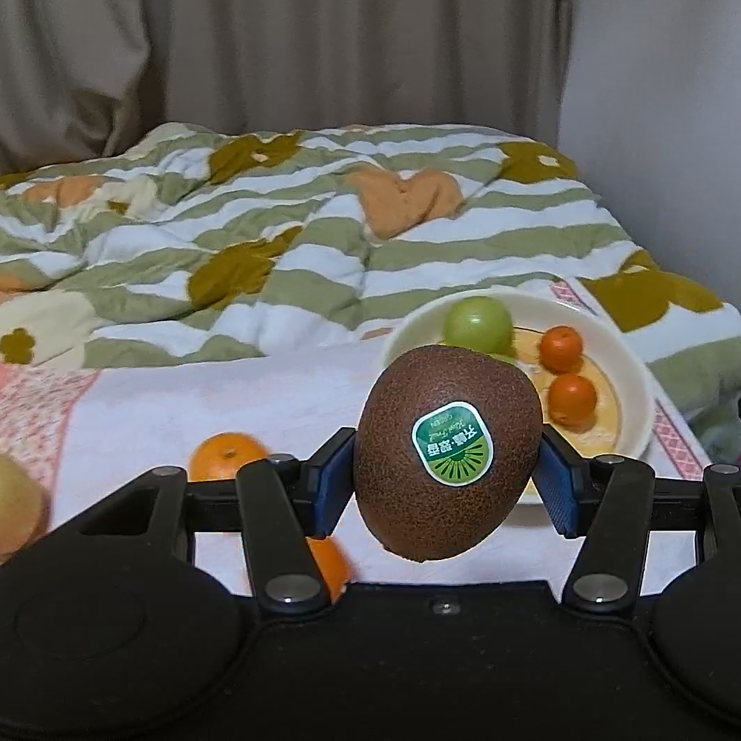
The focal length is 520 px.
How wide does the hand have to open to take the green sticker at (452, 439)? Tell me briefly. -> Looks like 1.8 cm.
At what distance from the camera does the green-and-white striped quilt at (200, 244) appear? Tell me briefly. -> Somewhere near 85.1 cm.
How far from the camera would you say the green sticker at (452, 439) is? Tell me briefly. -> The green sticker at (452, 439) sits about 12.5 cm away.
